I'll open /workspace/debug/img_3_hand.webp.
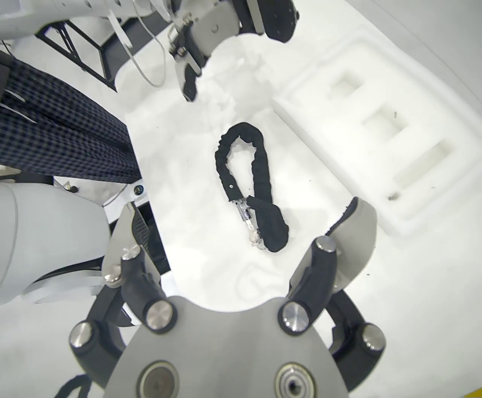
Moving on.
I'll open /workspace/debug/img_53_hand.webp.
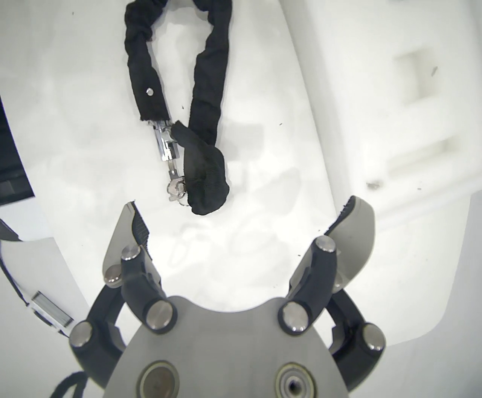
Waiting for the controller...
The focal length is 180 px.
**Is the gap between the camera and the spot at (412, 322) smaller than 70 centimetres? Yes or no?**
Yes.

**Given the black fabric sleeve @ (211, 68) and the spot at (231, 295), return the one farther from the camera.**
The spot at (231, 295).

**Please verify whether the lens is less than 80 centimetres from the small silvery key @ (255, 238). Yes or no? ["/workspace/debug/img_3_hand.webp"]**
Yes.

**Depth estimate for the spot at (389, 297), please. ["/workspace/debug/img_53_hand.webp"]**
Roughly 26.5 centimetres.

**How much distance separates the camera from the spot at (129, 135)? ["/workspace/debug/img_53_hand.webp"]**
Roughly 20.9 centimetres.

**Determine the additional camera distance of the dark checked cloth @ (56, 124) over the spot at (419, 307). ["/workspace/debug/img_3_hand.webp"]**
Roughly 32.0 centimetres.

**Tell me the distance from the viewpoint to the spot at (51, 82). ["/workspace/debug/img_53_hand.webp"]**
Roughly 19.5 centimetres.

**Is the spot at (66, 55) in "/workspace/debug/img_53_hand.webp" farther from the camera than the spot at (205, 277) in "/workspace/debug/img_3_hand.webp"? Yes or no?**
No.

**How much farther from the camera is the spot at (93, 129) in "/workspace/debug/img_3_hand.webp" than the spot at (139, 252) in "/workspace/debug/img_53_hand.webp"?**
59.9 centimetres.

